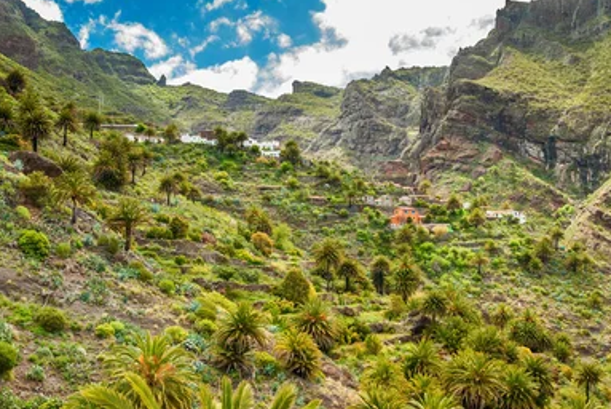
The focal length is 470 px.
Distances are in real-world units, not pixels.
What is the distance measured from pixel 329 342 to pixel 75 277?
22752 millimetres

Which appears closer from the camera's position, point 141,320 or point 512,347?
point 141,320

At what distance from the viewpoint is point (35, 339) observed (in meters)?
26.6

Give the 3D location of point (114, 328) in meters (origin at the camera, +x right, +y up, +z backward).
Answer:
(-13.24, -8.57, -30.86)

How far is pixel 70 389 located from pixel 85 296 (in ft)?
36.5

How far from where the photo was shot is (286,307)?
4927cm

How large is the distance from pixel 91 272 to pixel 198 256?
752 inches

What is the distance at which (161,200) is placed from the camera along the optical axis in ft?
235

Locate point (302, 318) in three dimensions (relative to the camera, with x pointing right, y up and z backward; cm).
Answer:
(-38, -1056, -4233)

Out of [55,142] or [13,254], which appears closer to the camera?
[13,254]

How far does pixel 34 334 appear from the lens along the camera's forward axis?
26.9m

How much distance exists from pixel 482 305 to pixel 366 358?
44.0m

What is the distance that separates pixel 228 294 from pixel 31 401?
28.9m

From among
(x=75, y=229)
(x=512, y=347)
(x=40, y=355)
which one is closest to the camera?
(x=40, y=355)

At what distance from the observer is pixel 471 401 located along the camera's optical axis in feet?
116

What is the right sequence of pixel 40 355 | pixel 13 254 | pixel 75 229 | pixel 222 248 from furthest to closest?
1. pixel 222 248
2. pixel 75 229
3. pixel 13 254
4. pixel 40 355

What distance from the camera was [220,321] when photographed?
33.1 m

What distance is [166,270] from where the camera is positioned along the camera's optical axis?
48.1 m

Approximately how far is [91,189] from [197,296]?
1562 cm

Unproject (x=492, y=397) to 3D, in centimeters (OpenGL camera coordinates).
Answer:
(1379, -1439, -3490)

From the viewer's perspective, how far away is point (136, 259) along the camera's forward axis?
45329 millimetres

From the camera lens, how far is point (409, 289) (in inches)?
2623
